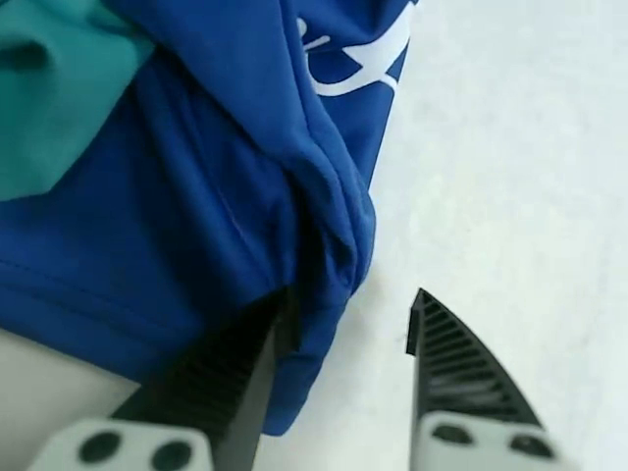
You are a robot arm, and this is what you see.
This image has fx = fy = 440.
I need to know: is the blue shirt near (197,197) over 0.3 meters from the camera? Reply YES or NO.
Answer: NO
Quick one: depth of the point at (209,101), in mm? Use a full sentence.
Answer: In this image, the depth of the point at (209,101) is roughly 114 millimeters.
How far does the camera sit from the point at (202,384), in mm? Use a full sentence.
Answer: The range from the camera to the point at (202,384) is 89 millimeters.
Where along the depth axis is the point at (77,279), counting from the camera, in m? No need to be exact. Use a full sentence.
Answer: The range from the camera to the point at (77,279) is 0.13 meters.
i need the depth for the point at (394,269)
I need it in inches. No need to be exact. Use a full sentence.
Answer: The point at (394,269) has a depth from the camera of 6 inches.
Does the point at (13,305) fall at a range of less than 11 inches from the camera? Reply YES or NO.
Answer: YES
